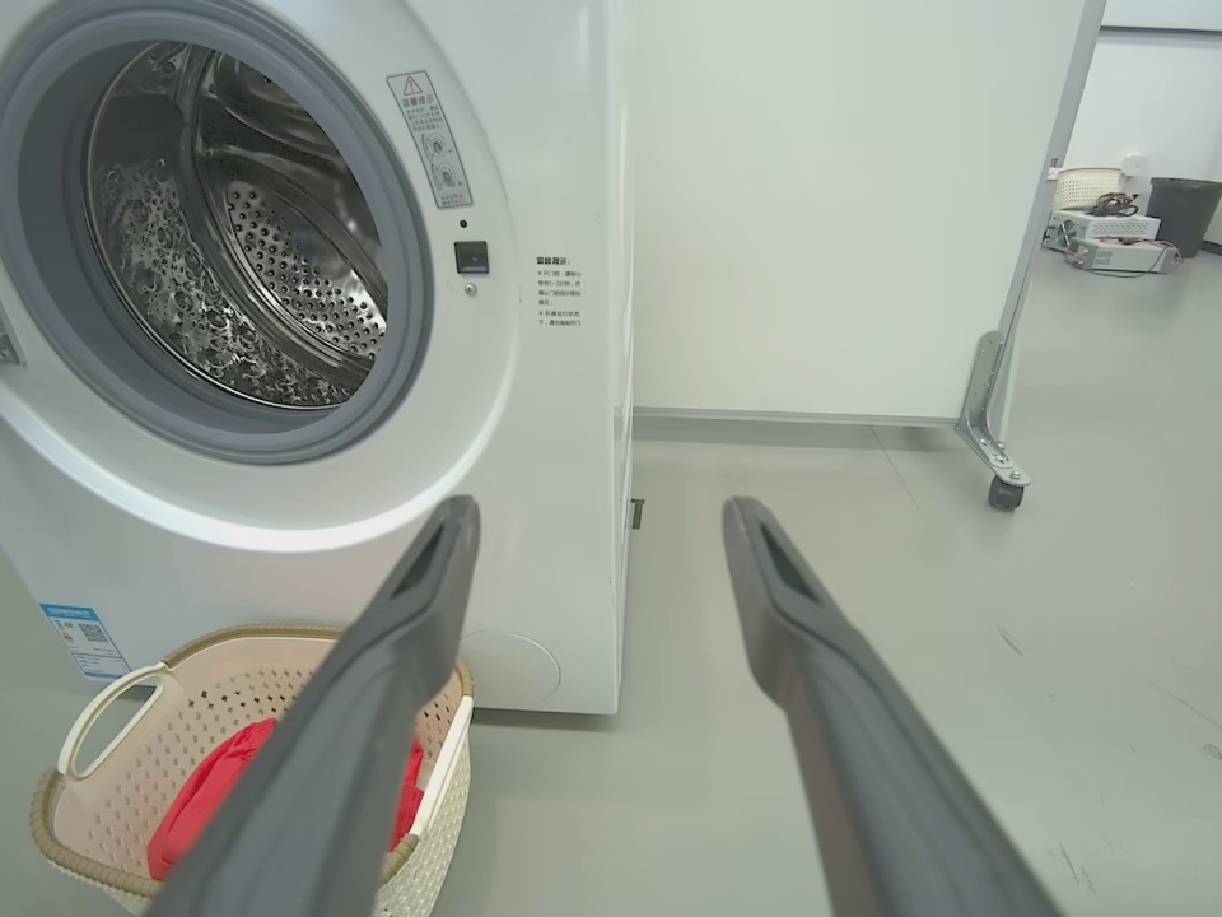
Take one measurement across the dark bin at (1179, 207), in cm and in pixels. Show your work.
Actual span: about 26.5 cm
Endpoints: (1151, 194), (1210, 223)
Span in pixels = sqrt((1210 - 1151)^2 + (223 - 194)^2) = 66 px
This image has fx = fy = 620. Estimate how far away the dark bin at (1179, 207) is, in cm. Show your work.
Depth = focal length * actual span / span in pixels = 620 * 26.5 / 66 = 248.9 cm
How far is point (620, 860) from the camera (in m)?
0.536
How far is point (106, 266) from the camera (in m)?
0.547
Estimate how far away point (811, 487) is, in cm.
106.2
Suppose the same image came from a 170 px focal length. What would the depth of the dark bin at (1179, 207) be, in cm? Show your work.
Depth = focal length * actual span / span in pixels = 170 * 26.5 / 66 = 68.3 cm
